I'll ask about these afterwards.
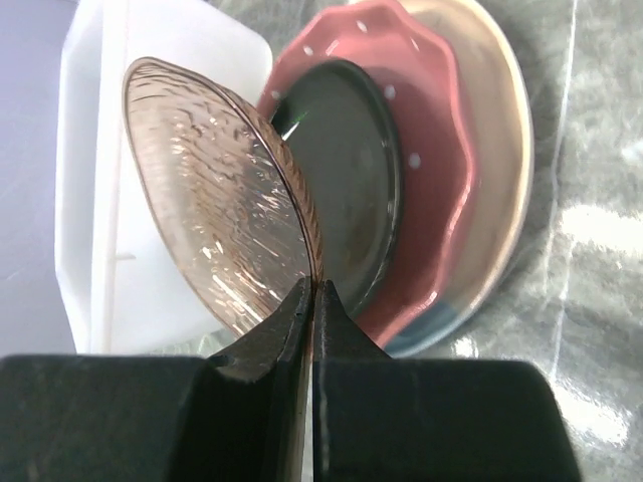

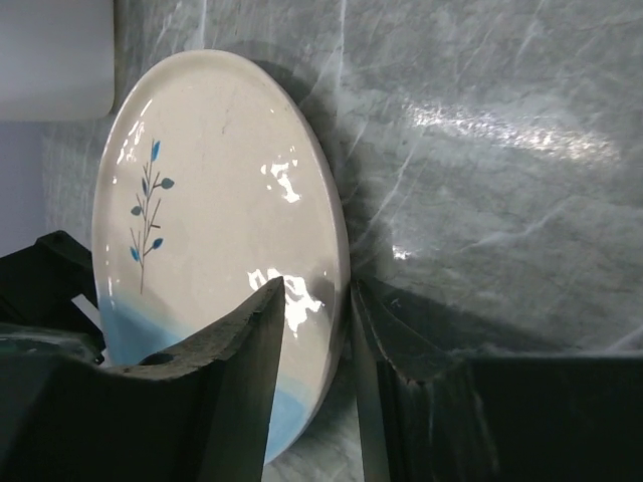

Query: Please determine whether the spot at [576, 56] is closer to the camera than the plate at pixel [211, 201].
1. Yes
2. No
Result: 1.
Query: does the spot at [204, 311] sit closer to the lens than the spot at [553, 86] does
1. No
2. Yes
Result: 1.
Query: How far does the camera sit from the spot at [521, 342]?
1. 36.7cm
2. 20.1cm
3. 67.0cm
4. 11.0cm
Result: 4.
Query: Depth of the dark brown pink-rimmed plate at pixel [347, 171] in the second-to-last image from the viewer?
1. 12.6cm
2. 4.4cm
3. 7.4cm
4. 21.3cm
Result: 4.
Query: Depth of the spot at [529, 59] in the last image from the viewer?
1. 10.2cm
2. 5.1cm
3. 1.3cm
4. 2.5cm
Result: 1.
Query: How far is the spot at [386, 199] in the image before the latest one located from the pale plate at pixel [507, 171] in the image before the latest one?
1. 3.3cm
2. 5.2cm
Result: 2.
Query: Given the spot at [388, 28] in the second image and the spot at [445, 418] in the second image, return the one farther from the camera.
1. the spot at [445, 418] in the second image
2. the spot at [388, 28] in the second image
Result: 2.
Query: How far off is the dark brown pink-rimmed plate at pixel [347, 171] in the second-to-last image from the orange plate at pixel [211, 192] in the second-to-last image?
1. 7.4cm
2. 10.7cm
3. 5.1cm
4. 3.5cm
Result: 1.
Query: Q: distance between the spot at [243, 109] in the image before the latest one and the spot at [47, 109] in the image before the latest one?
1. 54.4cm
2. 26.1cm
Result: 1.
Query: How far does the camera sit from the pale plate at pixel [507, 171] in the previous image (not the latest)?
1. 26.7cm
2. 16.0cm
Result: 2.
